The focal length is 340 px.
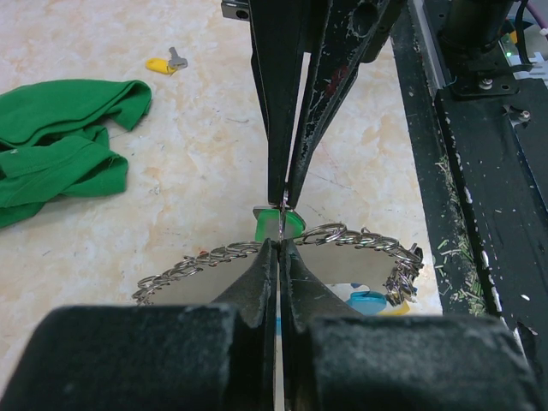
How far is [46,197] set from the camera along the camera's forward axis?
317mm

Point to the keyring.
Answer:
[360,242]

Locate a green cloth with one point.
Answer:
[60,138]

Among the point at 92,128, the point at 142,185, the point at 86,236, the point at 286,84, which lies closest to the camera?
the point at 286,84

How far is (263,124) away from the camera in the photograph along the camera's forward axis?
1.254 ft

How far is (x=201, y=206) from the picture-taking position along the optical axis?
13.14 inches

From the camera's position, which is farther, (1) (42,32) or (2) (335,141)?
(1) (42,32)

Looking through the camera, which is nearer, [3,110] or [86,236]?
[86,236]

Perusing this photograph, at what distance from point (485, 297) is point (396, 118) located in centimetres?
20.1

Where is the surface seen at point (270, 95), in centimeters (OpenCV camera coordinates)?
(-0.3, -3.9, 11.9)

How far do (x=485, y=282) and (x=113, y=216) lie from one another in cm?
35.0

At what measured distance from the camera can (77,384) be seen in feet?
0.098

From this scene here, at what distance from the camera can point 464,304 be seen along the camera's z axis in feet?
0.922

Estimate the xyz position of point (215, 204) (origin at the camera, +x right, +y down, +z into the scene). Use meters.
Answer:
(-0.063, -0.002, 0.334)

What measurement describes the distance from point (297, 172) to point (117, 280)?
0.239 m

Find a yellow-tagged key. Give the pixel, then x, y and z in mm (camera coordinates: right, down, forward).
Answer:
(163, 64), at (-155, -191, 450)

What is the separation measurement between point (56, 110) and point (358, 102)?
341 mm

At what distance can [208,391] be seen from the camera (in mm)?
30

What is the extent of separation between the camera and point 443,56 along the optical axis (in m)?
0.399

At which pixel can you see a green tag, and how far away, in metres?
(293, 224), 0.162 metres

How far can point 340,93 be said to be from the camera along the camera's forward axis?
11.8 cm
